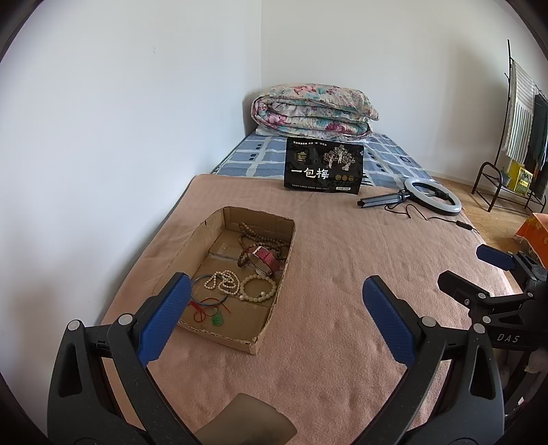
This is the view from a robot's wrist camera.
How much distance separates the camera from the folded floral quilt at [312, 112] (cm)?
108.8 centimetres
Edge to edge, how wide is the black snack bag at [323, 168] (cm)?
15.1 centimetres
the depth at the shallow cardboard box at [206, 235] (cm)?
40.4 centimetres
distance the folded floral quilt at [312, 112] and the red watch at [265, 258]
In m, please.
1.028 metres
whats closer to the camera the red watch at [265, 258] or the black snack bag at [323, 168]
The red watch
